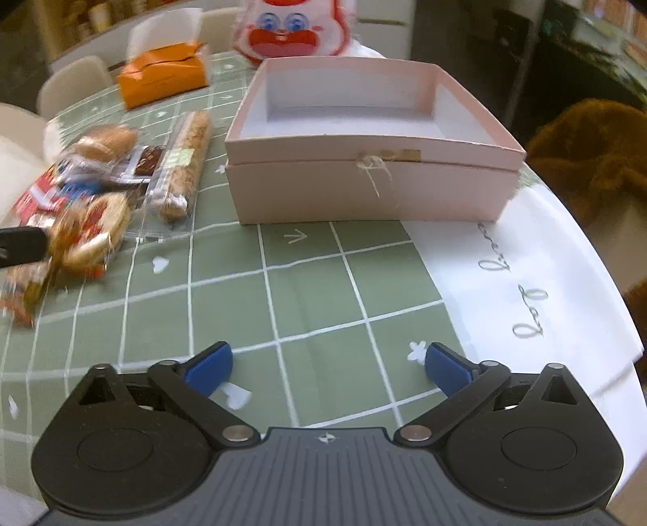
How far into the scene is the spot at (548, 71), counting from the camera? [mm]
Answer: approximately 1211mm
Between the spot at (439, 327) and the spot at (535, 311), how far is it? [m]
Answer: approximately 0.075m
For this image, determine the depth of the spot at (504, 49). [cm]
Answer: approximately 138.5cm
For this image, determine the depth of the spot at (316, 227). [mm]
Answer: approximately 206mm
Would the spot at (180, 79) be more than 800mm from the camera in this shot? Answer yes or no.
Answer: no
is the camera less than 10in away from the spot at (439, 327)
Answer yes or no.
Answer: yes
